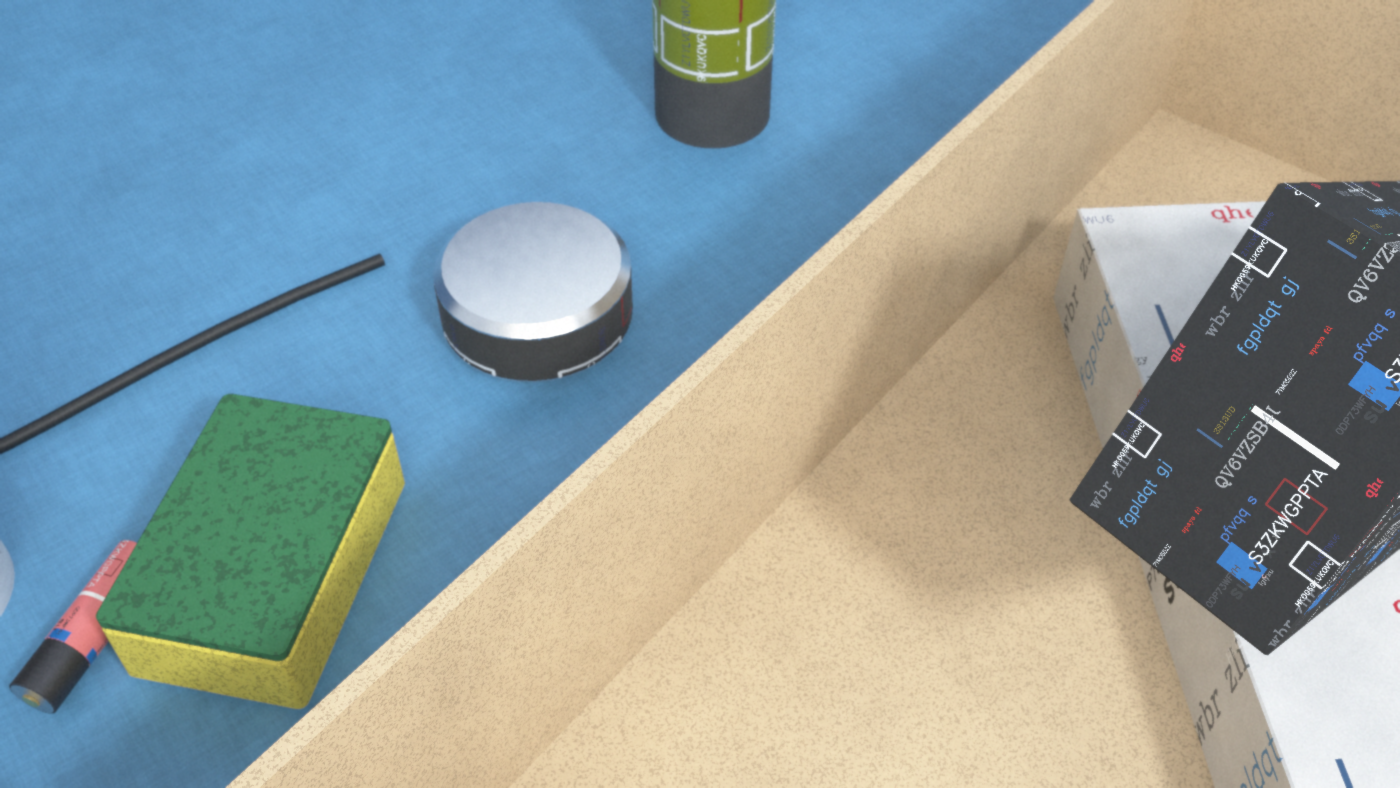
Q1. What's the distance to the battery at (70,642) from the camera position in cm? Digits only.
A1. 49.3

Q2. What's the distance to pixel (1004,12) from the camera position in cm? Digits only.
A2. 78.9

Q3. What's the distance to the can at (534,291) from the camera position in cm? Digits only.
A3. 58.7

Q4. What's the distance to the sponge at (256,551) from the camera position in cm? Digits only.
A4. 49.3

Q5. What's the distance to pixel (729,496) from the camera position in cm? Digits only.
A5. 50.6

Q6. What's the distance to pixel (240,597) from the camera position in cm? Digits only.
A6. 48.0

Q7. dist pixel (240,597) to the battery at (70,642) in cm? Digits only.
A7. 6.8

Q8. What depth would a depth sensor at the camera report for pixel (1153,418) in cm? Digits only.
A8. 36.5

